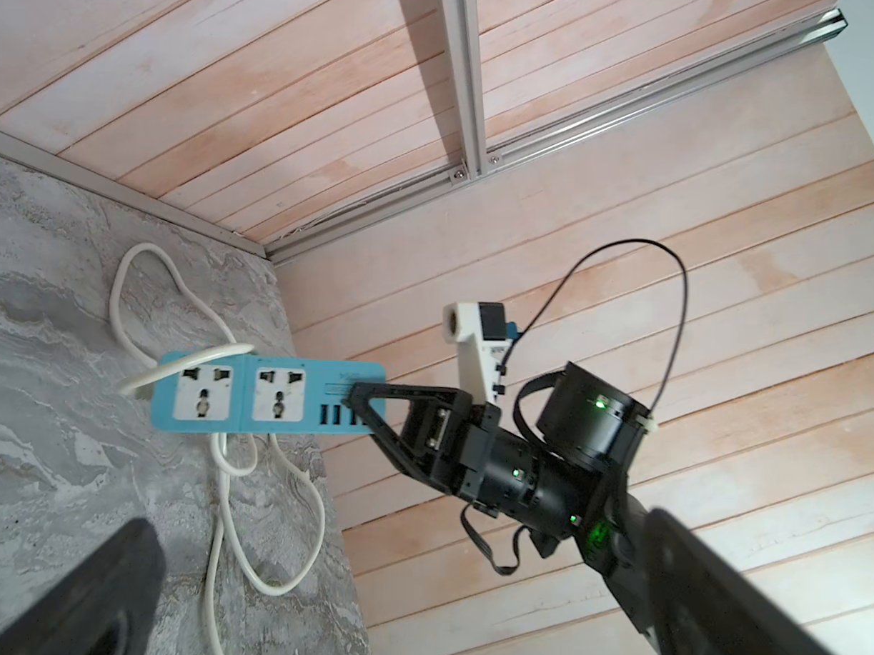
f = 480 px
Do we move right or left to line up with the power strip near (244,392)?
Left
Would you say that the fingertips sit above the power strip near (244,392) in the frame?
No
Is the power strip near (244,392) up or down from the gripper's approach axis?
Down
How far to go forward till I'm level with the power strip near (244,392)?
21.5 cm
